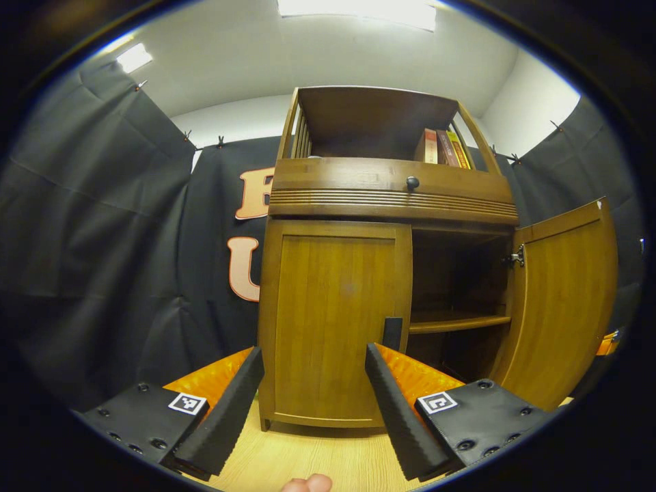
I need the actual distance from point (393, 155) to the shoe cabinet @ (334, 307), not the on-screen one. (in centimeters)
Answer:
85.9
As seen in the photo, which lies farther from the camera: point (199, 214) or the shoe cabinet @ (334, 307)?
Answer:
point (199, 214)
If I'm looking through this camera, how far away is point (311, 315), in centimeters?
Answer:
39.6
